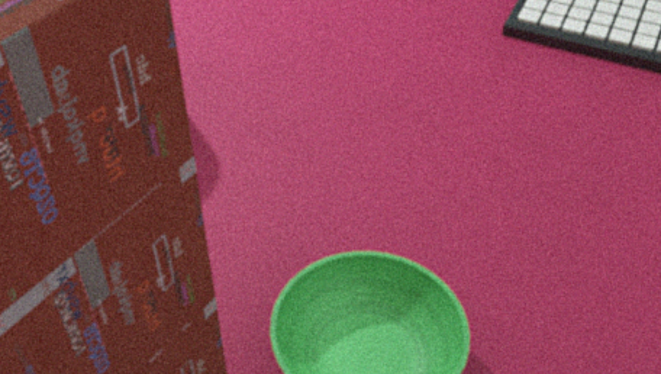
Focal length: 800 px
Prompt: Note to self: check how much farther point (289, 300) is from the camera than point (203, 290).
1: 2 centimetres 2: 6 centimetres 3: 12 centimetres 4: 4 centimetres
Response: 3

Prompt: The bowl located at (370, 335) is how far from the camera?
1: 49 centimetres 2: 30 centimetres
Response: 1

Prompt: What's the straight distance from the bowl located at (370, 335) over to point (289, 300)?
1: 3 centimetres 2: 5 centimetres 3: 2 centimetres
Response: 2

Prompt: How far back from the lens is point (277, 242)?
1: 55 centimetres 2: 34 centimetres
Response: 1

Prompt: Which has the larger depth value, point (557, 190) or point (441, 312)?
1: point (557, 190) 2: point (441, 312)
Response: 1

